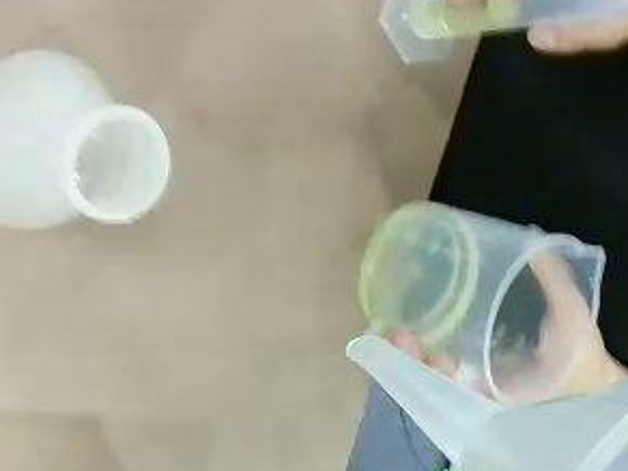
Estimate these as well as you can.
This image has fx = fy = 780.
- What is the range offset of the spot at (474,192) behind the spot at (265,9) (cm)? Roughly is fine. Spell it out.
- Nine centimetres.
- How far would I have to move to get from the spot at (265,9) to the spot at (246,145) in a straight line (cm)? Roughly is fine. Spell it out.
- Ten centimetres.
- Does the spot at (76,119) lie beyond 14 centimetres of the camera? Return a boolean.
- True
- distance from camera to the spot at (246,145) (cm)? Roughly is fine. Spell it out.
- Fifty-four centimetres.
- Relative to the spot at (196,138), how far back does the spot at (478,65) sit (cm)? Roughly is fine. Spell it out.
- Twelve centimetres.
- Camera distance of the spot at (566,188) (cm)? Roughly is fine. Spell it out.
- Fifty-five centimetres.
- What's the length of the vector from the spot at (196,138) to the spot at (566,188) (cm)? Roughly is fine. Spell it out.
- Twenty-seven centimetres.
